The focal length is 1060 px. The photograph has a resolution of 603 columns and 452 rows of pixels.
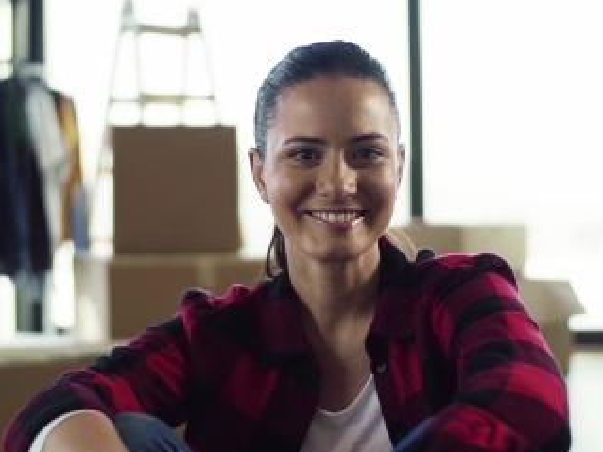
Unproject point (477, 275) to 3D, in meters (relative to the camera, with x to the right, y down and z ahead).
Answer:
(0.18, 0.05, 1.11)

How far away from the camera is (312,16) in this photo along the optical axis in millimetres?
4961

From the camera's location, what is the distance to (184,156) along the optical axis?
9.96 feet

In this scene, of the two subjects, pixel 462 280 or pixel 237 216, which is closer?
pixel 462 280

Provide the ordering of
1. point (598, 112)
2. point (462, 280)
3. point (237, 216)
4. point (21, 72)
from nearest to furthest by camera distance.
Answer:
point (462, 280)
point (237, 216)
point (21, 72)
point (598, 112)

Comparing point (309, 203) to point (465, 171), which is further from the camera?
point (465, 171)

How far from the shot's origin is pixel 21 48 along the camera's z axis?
5276 millimetres

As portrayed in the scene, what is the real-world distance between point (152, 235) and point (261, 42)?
2.18 m

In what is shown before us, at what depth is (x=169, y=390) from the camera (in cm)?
118

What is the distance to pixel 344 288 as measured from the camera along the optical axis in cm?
122

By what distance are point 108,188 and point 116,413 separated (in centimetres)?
404

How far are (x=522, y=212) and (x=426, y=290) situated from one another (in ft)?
12.8

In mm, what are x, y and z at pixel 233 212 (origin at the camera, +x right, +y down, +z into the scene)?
(-198, -38, 3081)

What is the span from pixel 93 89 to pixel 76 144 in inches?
43.7

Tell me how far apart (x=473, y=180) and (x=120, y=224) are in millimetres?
2328

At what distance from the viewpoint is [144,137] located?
3.01 metres

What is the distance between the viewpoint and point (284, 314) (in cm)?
120

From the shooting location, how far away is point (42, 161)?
3.97 m

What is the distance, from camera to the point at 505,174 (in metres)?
4.93

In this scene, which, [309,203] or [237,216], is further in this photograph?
[237,216]

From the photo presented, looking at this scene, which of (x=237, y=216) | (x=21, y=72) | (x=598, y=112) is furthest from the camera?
(x=598, y=112)

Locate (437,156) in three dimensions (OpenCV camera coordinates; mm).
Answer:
(630, -324, 4966)

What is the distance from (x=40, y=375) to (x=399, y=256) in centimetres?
142
